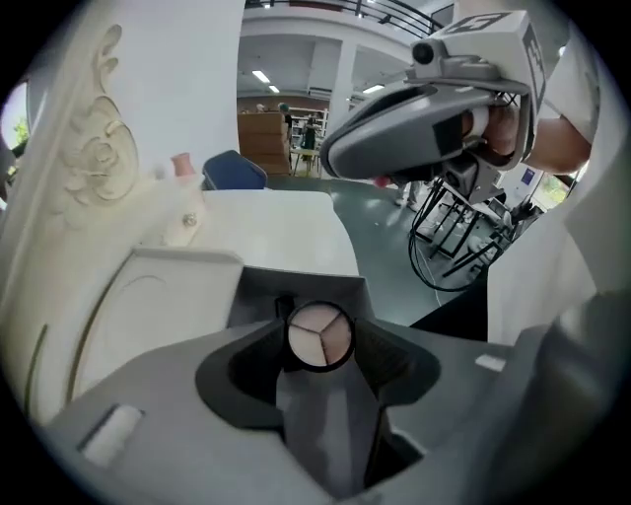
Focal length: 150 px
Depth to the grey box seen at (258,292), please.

0.16 m

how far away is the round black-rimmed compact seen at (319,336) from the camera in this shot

0.09 m

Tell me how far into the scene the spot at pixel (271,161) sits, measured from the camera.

2.28 m

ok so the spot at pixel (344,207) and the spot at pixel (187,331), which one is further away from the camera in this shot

the spot at pixel (344,207)

